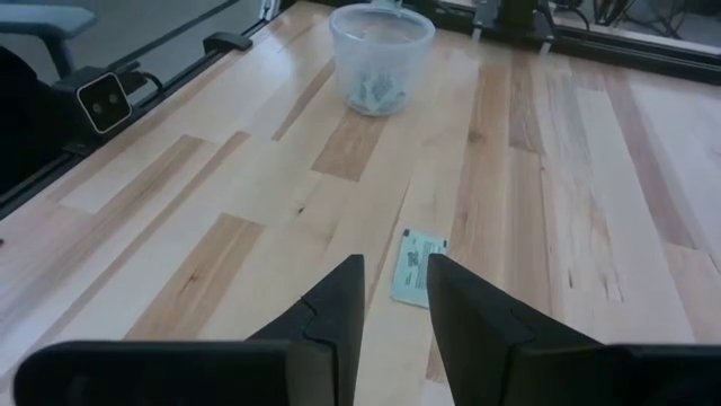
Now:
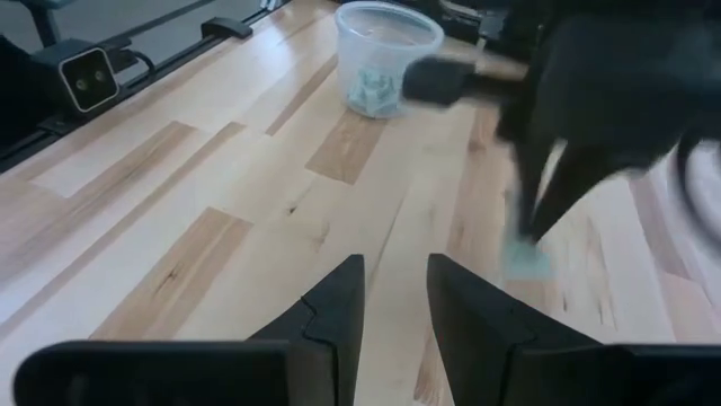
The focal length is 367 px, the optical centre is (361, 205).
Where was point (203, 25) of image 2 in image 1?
[205, 41]
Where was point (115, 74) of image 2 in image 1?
[127, 96]
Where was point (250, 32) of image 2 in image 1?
[250, 43]
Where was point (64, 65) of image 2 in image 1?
[81, 92]
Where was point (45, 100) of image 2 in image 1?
[67, 126]
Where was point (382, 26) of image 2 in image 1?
[375, 26]
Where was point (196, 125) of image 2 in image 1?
[205, 137]
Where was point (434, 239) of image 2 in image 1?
[438, 228]
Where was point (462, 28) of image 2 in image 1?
[456, 20]
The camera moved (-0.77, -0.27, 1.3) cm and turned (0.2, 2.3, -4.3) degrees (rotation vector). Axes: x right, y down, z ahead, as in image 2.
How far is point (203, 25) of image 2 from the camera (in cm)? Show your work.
Match in image 1: (205, 41)
Lens distortion: small
With the camera's turn undone = (205, 41) rotated by (-0.2, -2.3, 4.3) degrees = (201, 28)
Shift in y = 28 - 25 = 3 px, too small to triangulate
Depth by eye ≈ 46.4 cm
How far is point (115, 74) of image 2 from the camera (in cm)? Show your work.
Match in image 1: (127, 96)
Lens distortion: small
With the camera's turn undone = (127, 96) rotated by (-0.2, -2.3, 4.3) degrees = (115, 76)
Shift in y = 76 - 74 = 2 px, too small to triangulate
Depth by eye ≈ 32.1 cm
